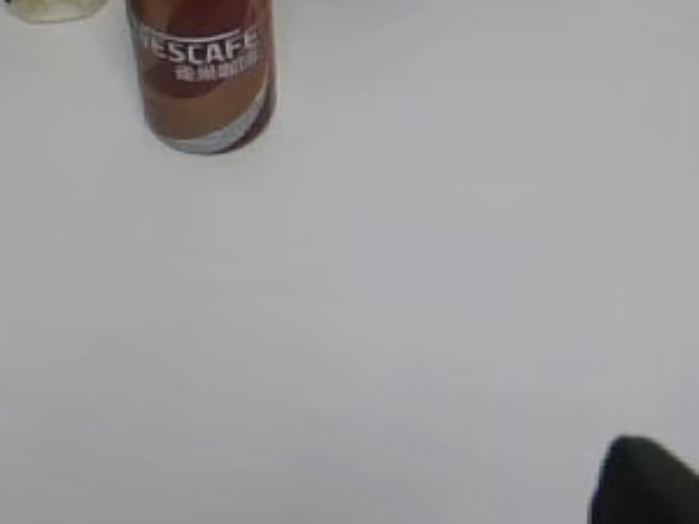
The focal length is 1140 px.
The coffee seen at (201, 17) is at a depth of 41.6 cm.
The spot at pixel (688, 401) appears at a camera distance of 40.2 cm.
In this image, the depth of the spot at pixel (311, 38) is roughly 51.7 cm.
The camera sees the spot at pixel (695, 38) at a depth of 52.0 cm.
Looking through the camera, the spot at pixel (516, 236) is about 44.7 cm away.
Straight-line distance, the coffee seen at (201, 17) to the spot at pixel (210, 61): 1.9 cm.
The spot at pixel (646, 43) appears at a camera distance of 51.7 cm.
